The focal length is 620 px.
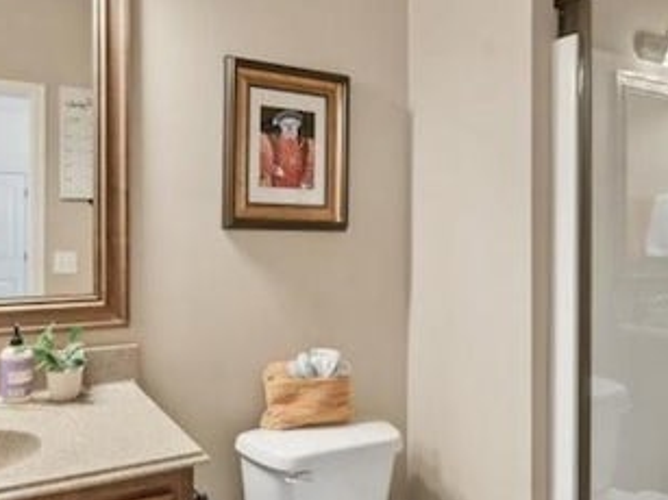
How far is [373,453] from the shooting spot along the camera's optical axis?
1.61 meters

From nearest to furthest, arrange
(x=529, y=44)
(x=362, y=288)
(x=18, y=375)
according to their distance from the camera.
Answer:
1. (x=18, y=375)
2. (x=529, y=44)
3. (x=362, y=288)

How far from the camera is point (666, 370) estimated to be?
1619 millimetres

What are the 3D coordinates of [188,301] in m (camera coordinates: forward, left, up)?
(1.66, 0.40, -0.14)

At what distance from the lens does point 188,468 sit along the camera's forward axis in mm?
1101

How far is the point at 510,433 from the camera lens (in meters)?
1.68

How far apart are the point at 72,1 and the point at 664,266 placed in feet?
5.30

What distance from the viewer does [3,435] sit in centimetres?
121

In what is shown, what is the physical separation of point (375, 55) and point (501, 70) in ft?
1.41

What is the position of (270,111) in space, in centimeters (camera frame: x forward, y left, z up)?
(177, 19, 39)

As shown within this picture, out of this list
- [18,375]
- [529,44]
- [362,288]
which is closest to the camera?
[18,375]

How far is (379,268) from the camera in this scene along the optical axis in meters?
1.99

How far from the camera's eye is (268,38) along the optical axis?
69.9 inches

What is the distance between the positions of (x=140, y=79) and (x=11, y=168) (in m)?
0.39

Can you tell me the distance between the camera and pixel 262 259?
1775 mm

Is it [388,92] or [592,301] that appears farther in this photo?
[388,92]

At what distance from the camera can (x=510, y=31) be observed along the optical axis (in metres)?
1.70

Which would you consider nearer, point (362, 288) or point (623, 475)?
point (623, 475)

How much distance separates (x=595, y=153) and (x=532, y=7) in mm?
403

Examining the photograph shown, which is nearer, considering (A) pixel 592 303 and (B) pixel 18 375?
(B) pixel 18 375

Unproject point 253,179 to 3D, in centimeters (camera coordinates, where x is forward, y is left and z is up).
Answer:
(174, 23, 20)

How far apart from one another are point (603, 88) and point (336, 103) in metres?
0.72

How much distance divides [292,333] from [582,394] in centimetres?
78
